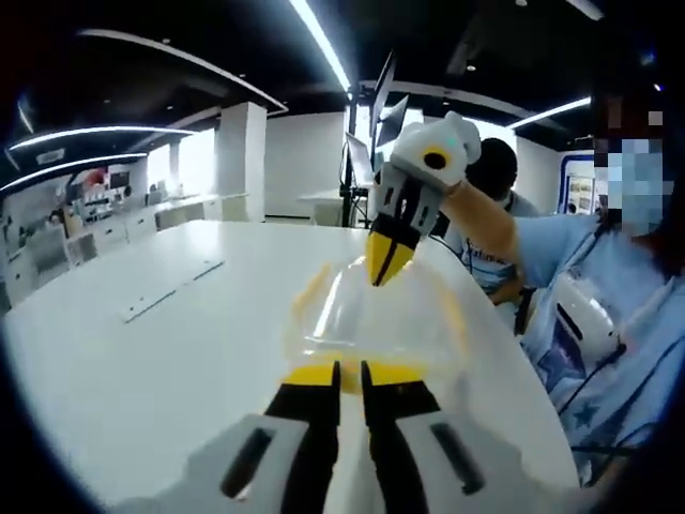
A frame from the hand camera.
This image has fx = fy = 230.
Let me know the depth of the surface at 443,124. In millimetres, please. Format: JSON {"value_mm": 190}
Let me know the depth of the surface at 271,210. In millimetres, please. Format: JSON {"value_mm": 5156}
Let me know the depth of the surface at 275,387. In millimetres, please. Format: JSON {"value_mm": 183}
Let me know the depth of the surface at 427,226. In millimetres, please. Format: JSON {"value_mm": 233}
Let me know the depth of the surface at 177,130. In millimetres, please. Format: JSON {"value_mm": 3750}
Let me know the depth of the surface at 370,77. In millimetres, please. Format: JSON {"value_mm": 2881}
